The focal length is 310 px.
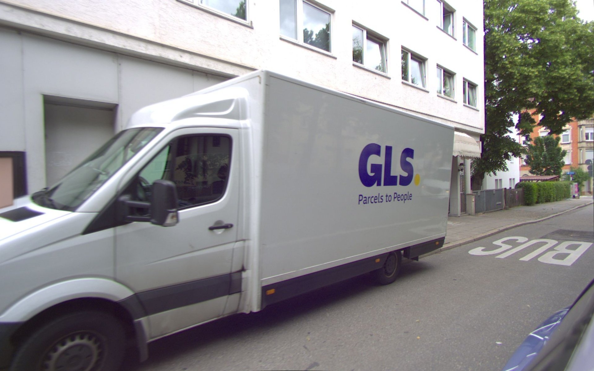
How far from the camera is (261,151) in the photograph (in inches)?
122

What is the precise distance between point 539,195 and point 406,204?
2411 cm

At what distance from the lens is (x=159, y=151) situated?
2.57 m

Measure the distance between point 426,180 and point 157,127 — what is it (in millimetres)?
4439

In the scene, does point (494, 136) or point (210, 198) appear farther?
point (494, 136)

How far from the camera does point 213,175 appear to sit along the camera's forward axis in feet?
10.2

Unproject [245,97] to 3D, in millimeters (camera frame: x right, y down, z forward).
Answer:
(-496, -854, 3222)

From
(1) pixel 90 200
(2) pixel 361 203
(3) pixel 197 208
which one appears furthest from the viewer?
(2) pixel 361 203

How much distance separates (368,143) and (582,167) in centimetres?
5765

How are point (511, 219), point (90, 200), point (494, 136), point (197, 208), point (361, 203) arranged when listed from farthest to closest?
point (494, 136), point (511, 219), point (361, 203), point (197, 208), point (90, 200)

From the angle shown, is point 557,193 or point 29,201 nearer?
point 29,201

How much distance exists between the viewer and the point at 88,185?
2.38m

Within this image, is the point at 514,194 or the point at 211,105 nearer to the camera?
the point at 211,105

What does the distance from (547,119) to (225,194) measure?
24.6 metres

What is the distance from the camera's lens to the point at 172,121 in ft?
9.01

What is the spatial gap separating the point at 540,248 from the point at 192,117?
882 centimetres

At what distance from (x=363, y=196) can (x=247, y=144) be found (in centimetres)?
184

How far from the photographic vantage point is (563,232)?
1000 cm

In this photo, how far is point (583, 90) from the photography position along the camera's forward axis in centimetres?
1744

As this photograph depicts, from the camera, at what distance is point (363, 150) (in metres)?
4.13

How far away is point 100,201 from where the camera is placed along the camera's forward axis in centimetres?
231

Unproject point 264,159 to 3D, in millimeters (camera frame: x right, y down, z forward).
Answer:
(-292, -223, 3109)

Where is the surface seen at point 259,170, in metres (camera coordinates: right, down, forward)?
(-0.34, -0.11, 3.08)
